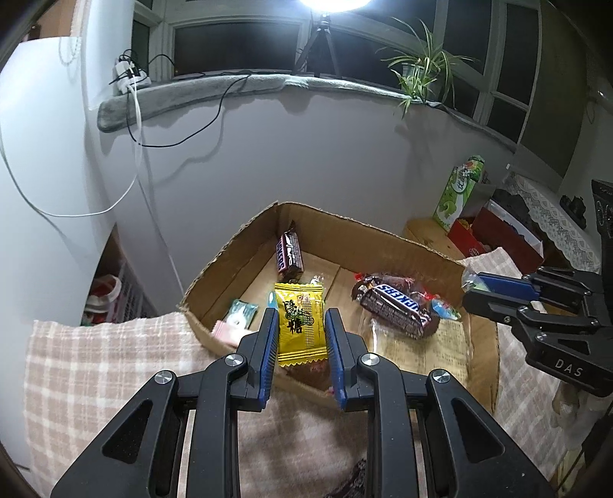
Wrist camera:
Prompt: camera distance: the cardboard box at column 383, row 239 less than pixel column 331, row 141?
1. No
2. Yes
Response: 2

Prompt: What's the 3D distance the yellow candy packet at column 300, row 322 to pixel column 174, row 238?
1. 978mm
2. 603mm
Response: 2

Prompt: At what distance from the camera does the yellow candy packet at column 300, row 322 appear?
1. 120mm
2. 57mm
3. 254mm
Response: 1

